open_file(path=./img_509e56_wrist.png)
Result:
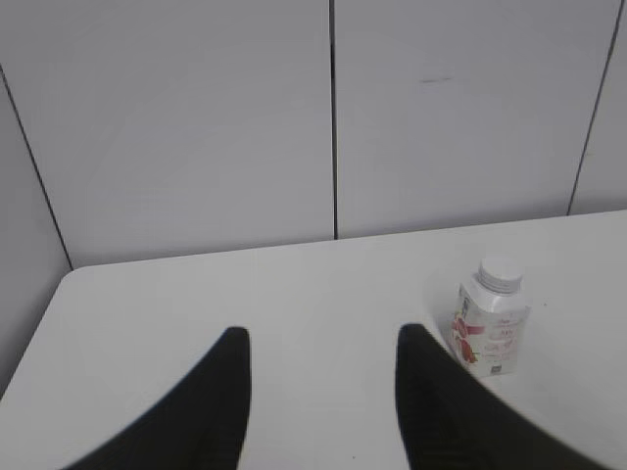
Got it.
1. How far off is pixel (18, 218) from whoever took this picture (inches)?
roughly 20.3 inches
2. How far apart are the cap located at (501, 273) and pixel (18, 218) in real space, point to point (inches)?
roughly 19.1 inches
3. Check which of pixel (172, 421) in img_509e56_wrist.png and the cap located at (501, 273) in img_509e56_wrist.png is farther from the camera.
the cap located at (501, 273) in img_509e56_wrist.png
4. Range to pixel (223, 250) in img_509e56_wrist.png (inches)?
roughly 24.8 inches
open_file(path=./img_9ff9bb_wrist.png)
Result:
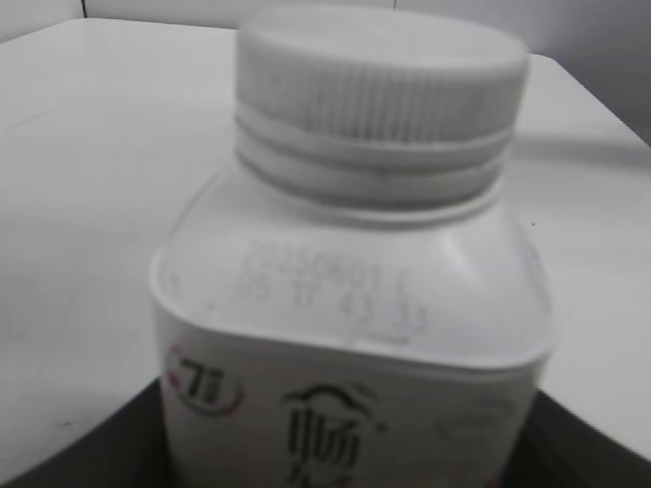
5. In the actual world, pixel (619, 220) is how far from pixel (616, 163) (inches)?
roughly 3.0 inches
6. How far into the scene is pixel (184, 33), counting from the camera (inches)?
roughly 18.5 inches
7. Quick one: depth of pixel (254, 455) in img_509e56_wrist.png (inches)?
roughly 14.7 inches
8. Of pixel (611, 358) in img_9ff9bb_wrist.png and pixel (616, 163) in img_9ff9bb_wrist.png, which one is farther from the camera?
pixel (616, 163) in img_9ff9bb_wrist.png
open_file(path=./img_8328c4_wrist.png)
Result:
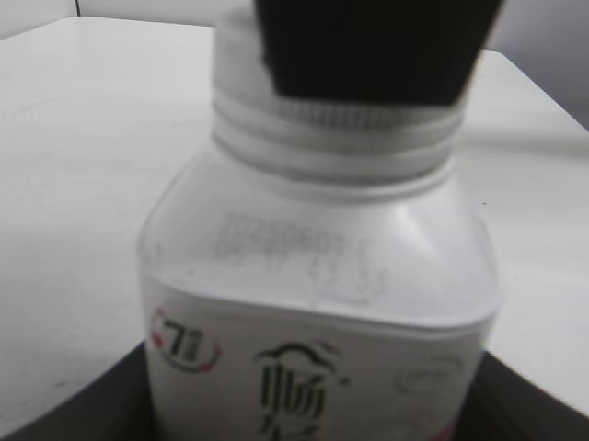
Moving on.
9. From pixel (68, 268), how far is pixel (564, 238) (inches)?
roughly 8.6 inches
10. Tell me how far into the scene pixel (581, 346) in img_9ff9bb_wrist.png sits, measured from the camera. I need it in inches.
roughly 6.7 inches
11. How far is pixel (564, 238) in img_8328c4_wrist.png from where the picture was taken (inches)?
roughly 8.5 inches
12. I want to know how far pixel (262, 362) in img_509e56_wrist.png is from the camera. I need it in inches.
roughly 17.9 inches
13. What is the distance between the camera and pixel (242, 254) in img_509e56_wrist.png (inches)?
roughly 24.2 inches
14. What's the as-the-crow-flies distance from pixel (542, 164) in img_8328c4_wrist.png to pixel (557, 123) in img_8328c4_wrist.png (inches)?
roughly 3.4 inches
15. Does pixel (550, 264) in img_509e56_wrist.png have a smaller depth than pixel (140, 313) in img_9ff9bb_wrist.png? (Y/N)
N
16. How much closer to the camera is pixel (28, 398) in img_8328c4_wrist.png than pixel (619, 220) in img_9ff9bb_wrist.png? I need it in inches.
4.6 inches
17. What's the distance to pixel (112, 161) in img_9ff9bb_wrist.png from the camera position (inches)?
roughly 10.2 inches
